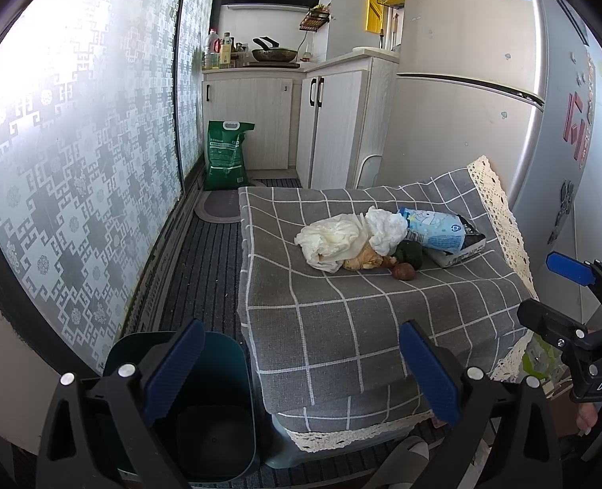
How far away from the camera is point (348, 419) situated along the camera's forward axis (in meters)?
0.15

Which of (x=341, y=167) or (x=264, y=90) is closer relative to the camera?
(x=341, y=167)

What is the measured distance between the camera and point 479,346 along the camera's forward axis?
14.5 cm

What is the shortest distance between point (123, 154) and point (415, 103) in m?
0.69

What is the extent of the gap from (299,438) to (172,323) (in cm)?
60.3

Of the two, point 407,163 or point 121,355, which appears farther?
point 407,163

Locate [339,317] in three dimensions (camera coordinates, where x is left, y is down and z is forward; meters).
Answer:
(-0.025, 0.046, 0.149)

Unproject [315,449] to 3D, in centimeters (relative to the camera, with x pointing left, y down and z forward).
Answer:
(-1.3, 18.7, 16.4)

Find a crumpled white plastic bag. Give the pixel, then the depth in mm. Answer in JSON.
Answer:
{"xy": [333, 240], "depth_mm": 206}

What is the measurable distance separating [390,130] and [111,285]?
0.76 metres

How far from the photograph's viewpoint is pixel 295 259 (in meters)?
0.20

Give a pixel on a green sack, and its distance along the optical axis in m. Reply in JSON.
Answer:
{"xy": [226, 155], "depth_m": 1.282}

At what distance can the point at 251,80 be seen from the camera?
1142 mm

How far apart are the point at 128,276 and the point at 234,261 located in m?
0.42

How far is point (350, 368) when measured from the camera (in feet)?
0.44

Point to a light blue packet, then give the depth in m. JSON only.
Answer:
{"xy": [437, 231], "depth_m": 0.219}

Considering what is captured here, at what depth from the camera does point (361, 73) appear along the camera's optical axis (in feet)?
1.67

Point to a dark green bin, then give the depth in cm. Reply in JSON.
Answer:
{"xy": [206, 420], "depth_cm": 40.4}

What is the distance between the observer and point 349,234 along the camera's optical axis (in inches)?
8.18

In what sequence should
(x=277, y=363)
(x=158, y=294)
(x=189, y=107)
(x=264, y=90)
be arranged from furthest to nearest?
(x=264, y=90) > (x=189, y=107) > (x=158, y=294) > (x=277, y=363)

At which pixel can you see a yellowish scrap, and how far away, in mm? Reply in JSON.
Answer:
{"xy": [363, 261], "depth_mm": 206}

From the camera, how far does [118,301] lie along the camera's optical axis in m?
0.43
